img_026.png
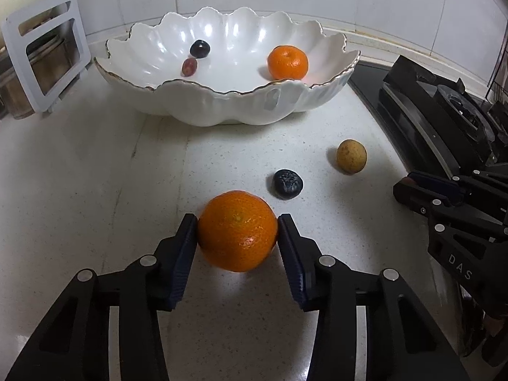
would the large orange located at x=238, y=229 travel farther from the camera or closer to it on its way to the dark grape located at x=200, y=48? farther
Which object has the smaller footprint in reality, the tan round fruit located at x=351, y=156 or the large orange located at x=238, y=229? tan round fruit
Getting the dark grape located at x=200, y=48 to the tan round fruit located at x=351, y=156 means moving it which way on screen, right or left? right
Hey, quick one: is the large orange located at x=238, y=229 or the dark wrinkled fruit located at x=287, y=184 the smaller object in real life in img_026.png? dark wrinkled fruit
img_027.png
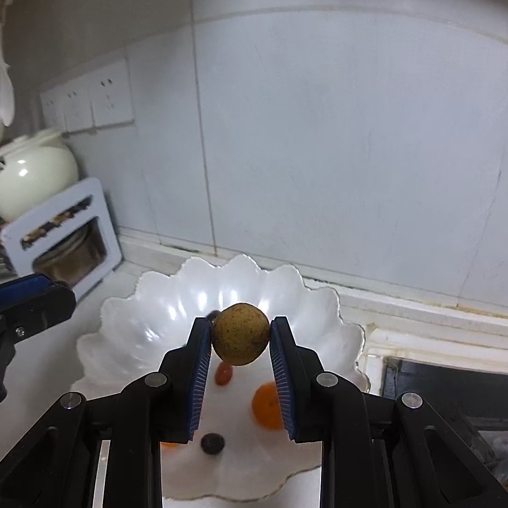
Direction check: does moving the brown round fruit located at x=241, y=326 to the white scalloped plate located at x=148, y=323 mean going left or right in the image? left
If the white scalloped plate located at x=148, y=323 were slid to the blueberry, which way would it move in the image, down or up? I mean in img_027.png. down
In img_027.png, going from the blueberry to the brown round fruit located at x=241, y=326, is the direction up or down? up
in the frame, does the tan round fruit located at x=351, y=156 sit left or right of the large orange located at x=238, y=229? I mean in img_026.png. right
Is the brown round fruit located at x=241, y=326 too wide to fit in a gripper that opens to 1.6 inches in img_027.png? no
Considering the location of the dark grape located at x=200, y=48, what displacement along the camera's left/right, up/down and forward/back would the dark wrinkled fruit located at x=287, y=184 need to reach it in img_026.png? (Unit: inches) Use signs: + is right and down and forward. [-3.4, -6.9, 5.3]
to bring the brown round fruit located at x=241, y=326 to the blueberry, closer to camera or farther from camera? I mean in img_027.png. farther
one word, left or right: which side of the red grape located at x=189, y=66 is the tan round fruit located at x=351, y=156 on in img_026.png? right
